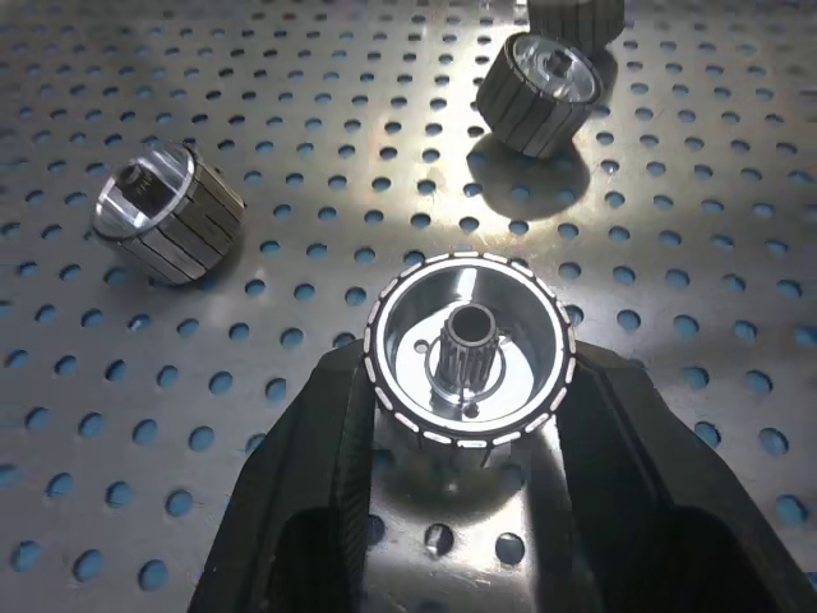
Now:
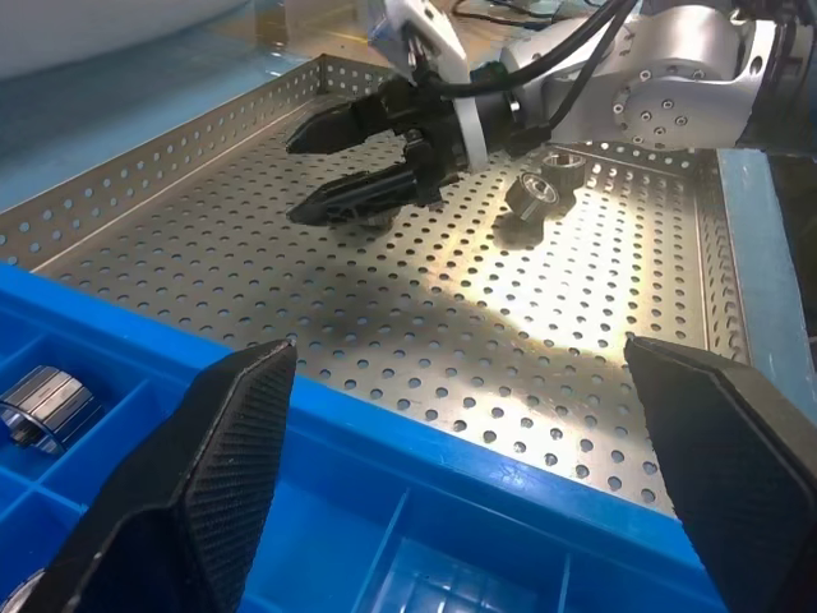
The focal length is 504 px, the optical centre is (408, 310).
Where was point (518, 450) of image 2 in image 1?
out of view
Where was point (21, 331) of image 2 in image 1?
out of view
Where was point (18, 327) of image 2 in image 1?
out of view
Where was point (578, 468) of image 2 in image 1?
out of view
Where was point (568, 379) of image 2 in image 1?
out of view
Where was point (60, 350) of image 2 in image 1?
out of view
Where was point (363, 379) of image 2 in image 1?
out of view
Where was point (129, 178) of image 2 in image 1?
out of view
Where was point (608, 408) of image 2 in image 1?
out of view
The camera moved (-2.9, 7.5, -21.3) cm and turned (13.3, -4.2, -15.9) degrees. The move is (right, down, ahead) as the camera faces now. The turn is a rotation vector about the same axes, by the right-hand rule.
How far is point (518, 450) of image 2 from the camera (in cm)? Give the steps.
In image 1: out of view, so can't triangulate
Estimated depth ≈ 23.8 cm
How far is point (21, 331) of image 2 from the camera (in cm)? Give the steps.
In image 1: out of view, so can't triangulate
Estimated depth ≈ 22.0 cm
